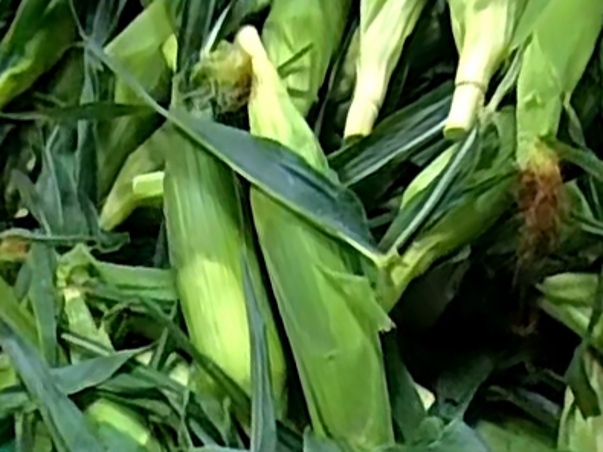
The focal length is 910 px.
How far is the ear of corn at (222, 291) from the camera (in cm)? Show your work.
Edges: (180, 134), (249, 395)
True size ~ 18.1 cm
Apparent size = sqrt((249 - 180)**2 + (395 - 134)**2) = 270 px
Distance from the camera = focal length * true size / apparent size = 910 * 18.1 / 270 = 61.0 cm
